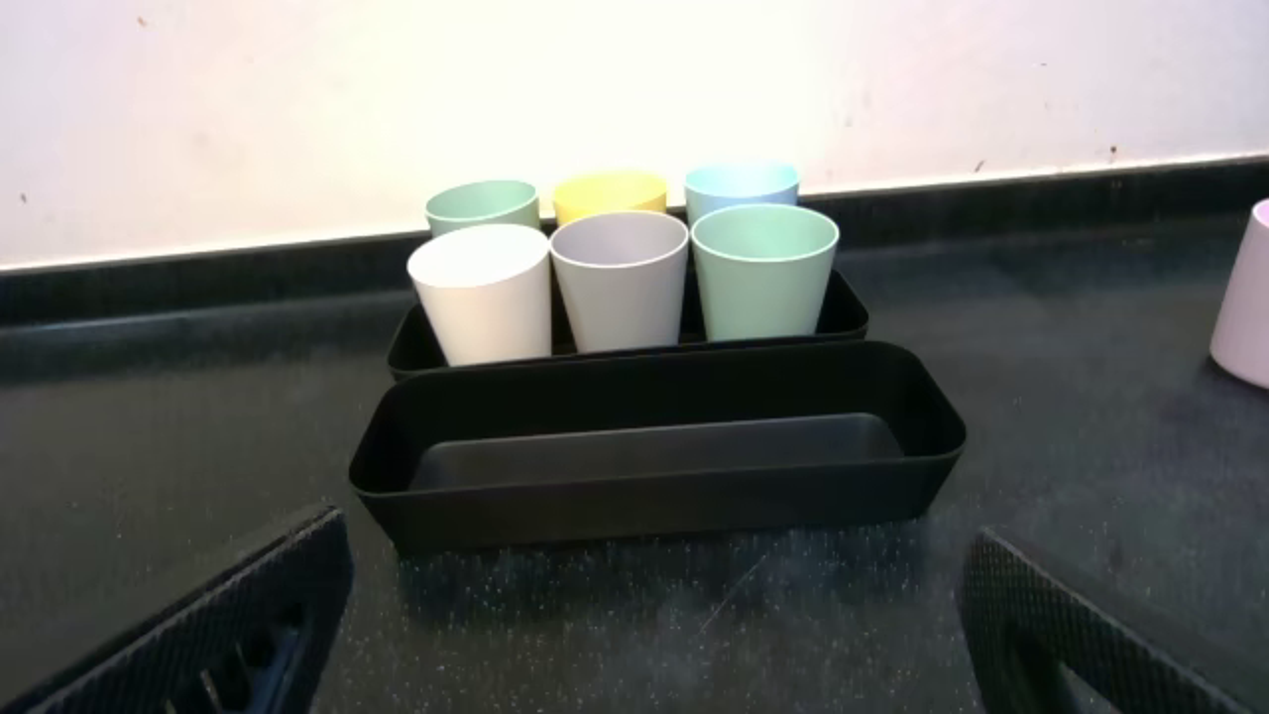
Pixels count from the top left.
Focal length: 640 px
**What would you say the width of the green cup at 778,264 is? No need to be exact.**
About 7 centimetres.

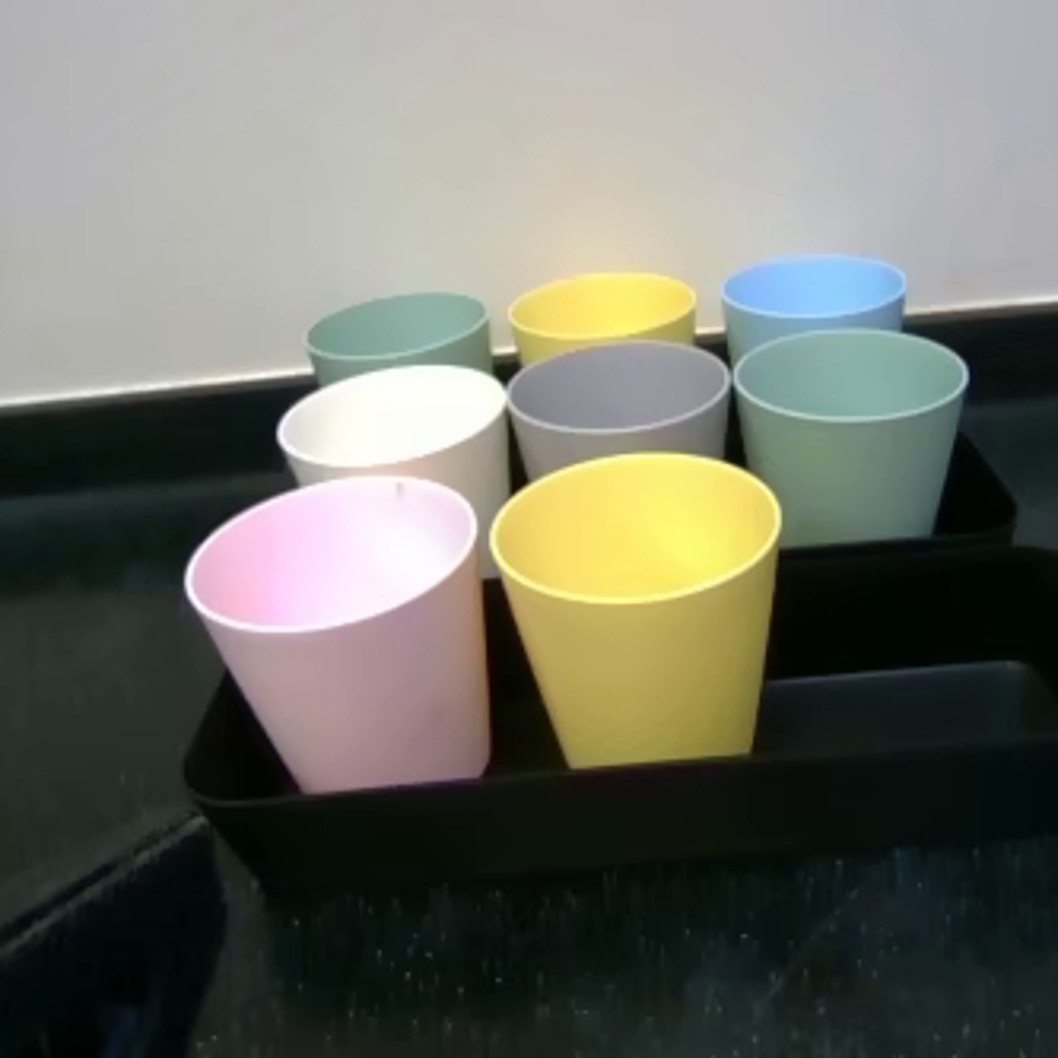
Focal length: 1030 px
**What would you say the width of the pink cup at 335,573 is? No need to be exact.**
About 7 centimetres.

